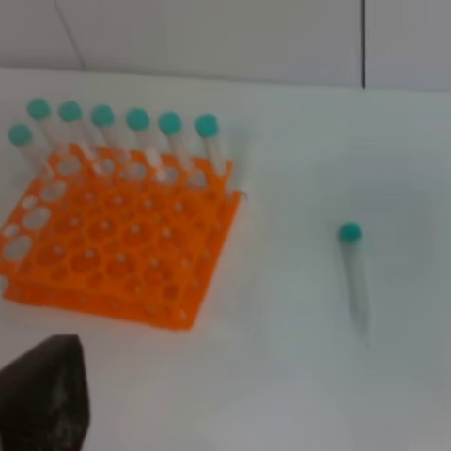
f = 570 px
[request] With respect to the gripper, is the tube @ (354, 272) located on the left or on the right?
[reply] Right
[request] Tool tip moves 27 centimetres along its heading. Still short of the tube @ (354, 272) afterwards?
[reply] Yes
